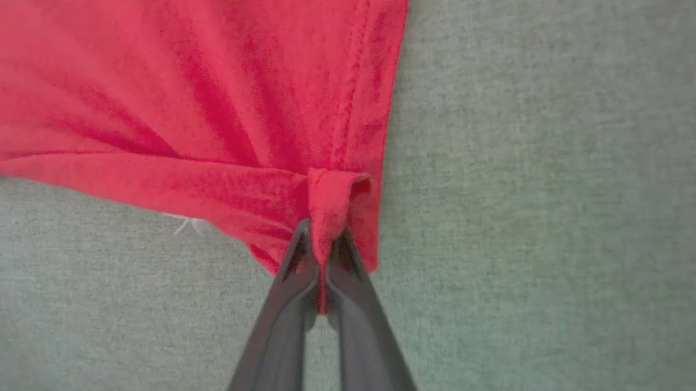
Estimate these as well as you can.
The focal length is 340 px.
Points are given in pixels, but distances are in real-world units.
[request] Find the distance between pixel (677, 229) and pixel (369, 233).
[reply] 83 mm
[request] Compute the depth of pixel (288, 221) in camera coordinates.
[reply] 112 mm
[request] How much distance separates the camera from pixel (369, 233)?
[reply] 110 mm
